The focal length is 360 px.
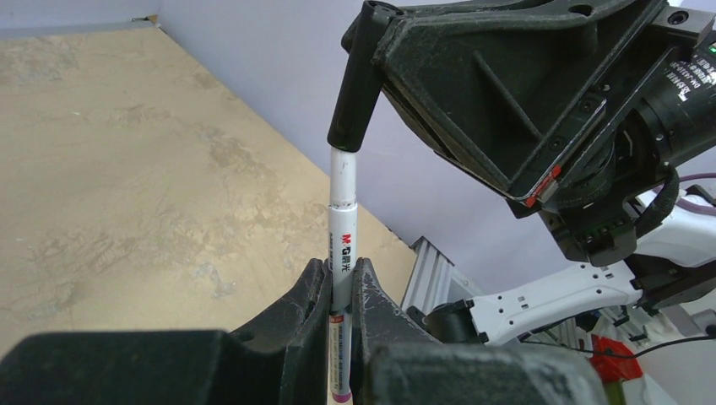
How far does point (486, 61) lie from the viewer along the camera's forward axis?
11.9cm

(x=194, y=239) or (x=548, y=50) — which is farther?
(x=194, y=239)

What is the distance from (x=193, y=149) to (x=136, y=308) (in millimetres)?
275

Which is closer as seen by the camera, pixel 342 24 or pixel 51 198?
pixel 51 198

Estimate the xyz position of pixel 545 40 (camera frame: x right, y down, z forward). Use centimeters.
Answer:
(6.6, -6.0, 13.1)

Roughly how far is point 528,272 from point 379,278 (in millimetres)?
340

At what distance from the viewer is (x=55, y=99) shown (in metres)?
0.485

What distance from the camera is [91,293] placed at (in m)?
0.376

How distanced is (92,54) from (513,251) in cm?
83.8

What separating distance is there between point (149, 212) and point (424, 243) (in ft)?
1.766

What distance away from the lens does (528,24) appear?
116 mm

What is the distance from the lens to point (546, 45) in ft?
0.434

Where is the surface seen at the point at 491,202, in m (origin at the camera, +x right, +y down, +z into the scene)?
(0.256, -0.008, 0.721)

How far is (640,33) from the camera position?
0.141 meters

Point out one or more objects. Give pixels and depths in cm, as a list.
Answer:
- pen [344, 229]: 11.9 cm
- black cap [355, 84]: 9.8 cm

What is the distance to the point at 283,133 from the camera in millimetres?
786

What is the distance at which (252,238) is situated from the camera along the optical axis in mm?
545
